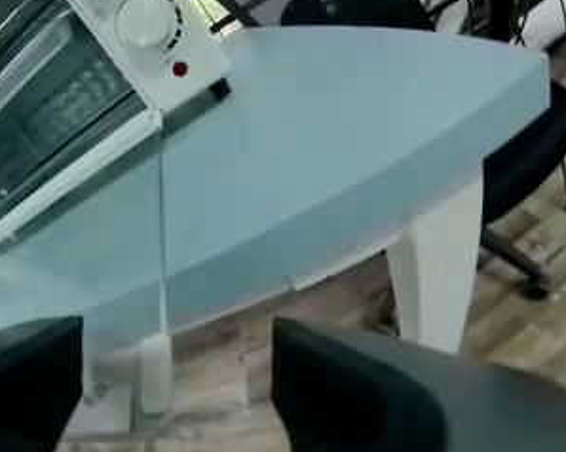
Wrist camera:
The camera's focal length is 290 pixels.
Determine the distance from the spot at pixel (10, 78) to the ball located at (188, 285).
No ball in view, so I can't say.

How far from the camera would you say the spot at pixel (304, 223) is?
Roughly 0.108 m from the viewpoint.

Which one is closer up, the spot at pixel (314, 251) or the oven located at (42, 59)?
Looks like the spot at pixel (314, 251).

